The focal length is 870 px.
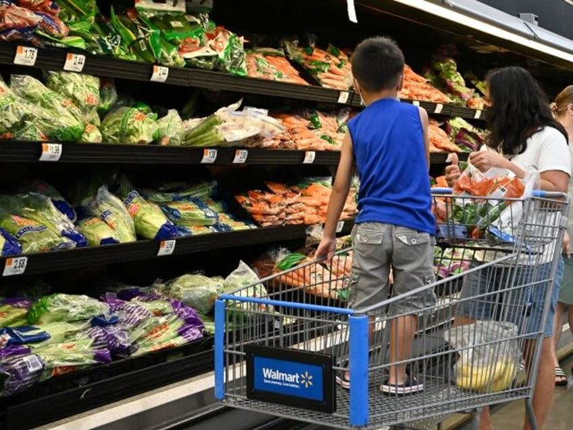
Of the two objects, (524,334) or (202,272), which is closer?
(524,334)

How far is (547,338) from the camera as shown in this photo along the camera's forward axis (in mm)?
3240

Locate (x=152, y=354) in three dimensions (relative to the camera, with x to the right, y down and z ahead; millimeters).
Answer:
(-512, 533, 3330)

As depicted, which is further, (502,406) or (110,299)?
(502,406)

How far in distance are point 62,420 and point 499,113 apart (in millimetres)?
1892

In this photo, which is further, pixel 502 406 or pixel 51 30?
pixel 502 406

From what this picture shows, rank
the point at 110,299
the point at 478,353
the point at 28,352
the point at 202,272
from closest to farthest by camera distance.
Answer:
the point at 478,353, the point at 28,352, the point at 110,299, the point at 202,272

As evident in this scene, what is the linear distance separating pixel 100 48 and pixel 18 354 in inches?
45.5

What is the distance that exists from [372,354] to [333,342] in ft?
0.36

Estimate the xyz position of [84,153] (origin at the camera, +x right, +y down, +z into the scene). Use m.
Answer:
(-0.72, -0.22, 3.10)

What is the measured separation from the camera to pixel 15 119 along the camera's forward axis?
9.43ft

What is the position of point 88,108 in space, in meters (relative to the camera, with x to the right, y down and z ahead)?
(-0.75, -0.40, 3.28)

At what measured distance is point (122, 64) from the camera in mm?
3287

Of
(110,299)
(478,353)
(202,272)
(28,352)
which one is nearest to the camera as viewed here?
(478,353)

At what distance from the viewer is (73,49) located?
121 inches

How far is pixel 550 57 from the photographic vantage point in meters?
6.93

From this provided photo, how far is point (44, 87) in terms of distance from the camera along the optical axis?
10.3 feet

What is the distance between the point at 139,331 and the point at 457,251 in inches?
59.9

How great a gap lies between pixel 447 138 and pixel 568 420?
250 centimetres

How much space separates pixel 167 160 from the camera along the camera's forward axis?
11.5 feet

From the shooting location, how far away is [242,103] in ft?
15.6

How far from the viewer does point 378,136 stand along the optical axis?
8.45ft

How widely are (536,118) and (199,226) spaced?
151 centimetres
